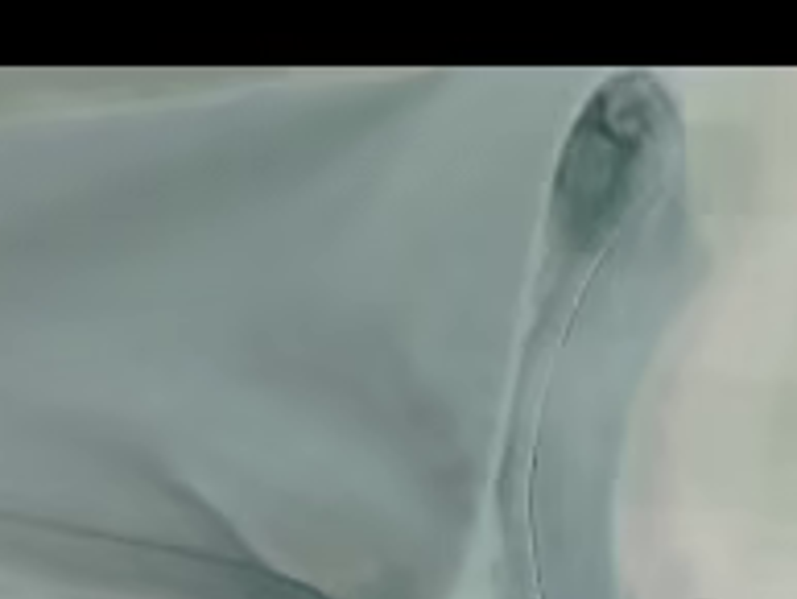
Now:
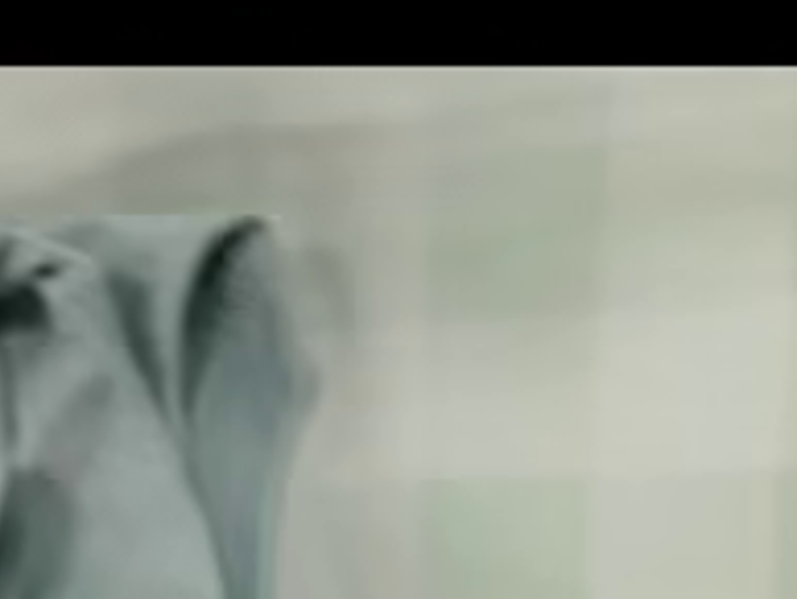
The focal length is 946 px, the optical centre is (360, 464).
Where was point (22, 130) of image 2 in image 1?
out of view
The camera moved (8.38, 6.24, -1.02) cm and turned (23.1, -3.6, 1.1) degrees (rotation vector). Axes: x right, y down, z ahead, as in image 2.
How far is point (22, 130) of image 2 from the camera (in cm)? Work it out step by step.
In image 1: out of view, so can't triangulate
Estimated depth ≈ 27.1 cm
